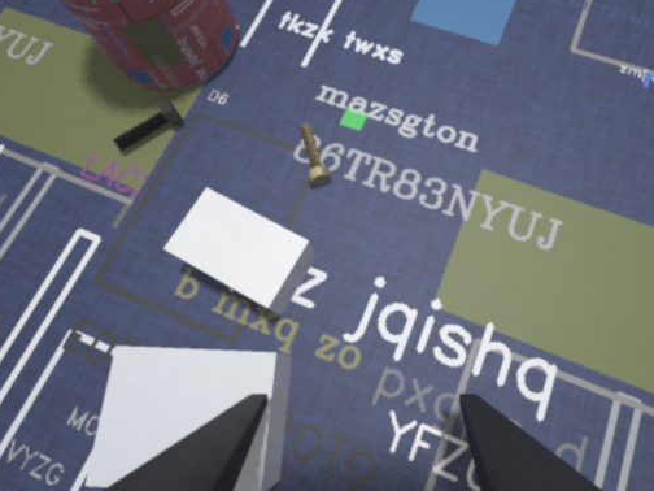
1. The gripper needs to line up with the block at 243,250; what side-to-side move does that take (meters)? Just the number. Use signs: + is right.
-0.056
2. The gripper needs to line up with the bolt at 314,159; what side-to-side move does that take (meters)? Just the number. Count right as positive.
-0.029
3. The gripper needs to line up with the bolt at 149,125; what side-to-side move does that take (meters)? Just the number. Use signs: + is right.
-0.120
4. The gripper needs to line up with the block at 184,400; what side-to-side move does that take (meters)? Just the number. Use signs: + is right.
-0.071
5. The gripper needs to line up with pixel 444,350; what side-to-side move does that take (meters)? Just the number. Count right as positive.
0.036
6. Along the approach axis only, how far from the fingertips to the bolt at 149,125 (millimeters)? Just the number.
94
